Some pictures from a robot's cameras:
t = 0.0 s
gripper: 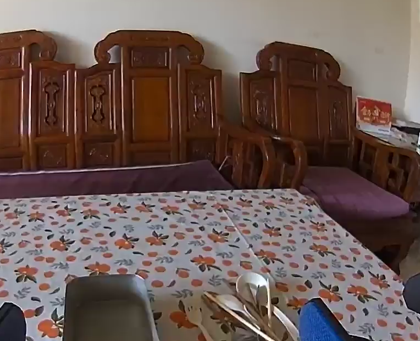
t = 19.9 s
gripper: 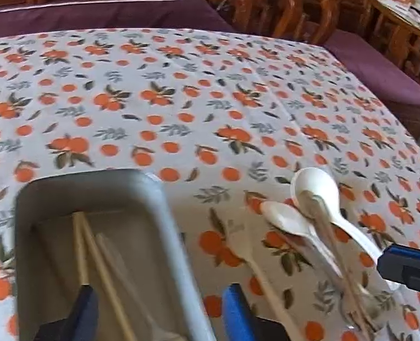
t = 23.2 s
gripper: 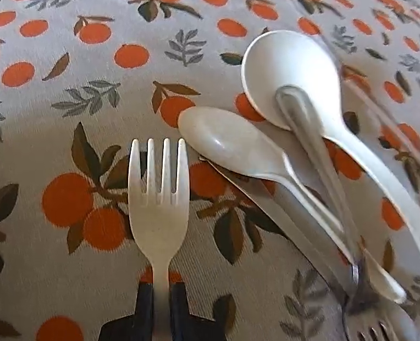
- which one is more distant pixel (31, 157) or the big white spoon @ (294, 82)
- The big white spoon @ (294, 82).
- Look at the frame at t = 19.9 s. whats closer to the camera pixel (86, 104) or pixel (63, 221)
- Pixel (63, 221).
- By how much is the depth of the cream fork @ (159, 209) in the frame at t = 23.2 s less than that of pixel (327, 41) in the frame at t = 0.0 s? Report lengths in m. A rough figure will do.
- 1.7 m.
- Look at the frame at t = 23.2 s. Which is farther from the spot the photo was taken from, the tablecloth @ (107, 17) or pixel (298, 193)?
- The tablecloth @ (107, 17).
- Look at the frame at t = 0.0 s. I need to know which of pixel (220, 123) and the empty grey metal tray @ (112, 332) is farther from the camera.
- Pixel (220, 123).
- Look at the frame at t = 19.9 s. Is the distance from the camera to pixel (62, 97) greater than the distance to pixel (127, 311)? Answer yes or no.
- Yes.
